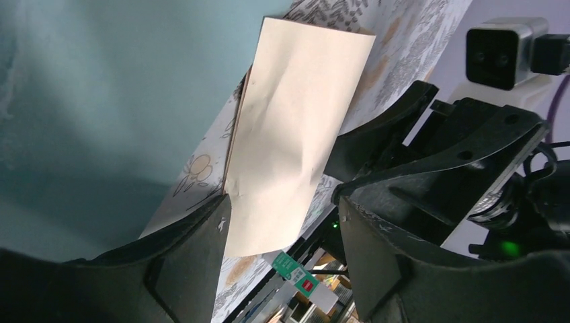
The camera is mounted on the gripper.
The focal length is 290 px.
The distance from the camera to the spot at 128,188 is 9.3 centimetres.
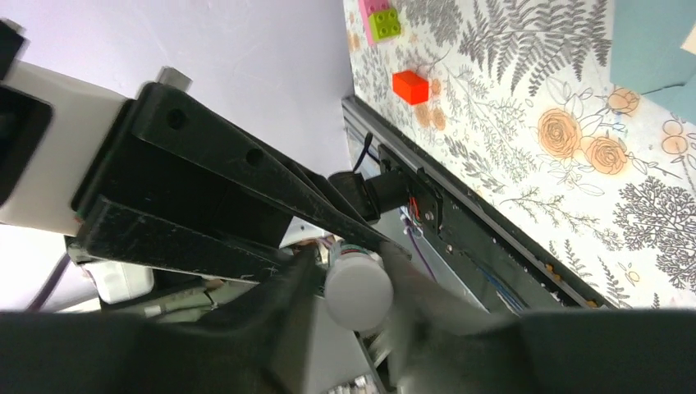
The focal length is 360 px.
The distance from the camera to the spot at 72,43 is 56.6 centimetres.
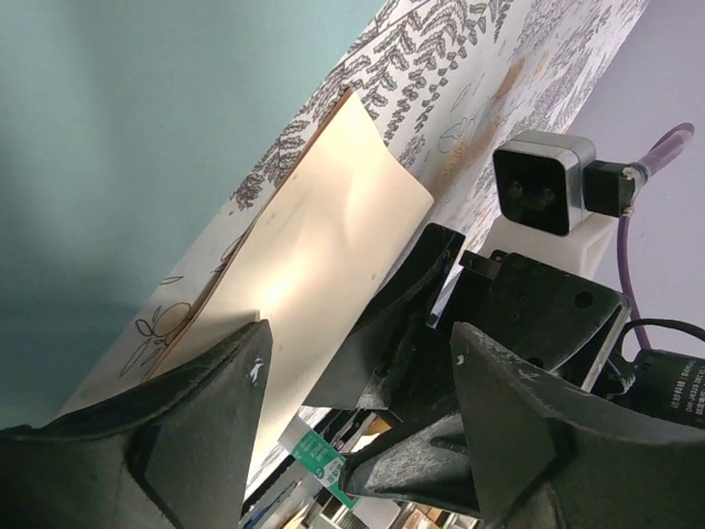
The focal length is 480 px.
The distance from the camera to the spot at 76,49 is 5.5 centimetres.
